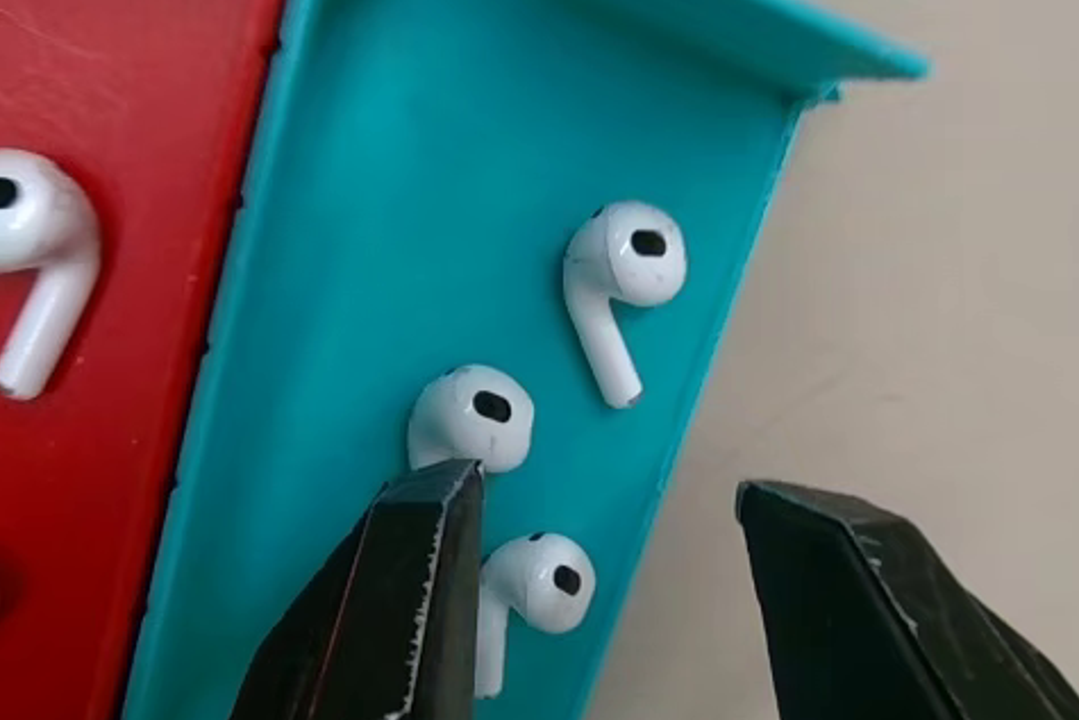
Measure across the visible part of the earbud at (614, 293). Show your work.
True size ≈ 2.5 cm
Edge pixels: (588, 363), (649, 204)
Apparent size = √((649 - 588)² + (363 - 204)²) = 170 px
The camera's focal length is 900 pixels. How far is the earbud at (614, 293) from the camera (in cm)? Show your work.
Depth = focal length · true size / apparent size = 900 · 2.5 / 170 = 13.2 cm
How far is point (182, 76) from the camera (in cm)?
11.6
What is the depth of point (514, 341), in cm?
13.6
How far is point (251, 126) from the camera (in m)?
0.109
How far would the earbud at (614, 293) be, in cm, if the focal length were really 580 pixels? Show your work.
Depth = focal length · true size / apparent size = 580 · 2.5 / 170 = 8.5 cm
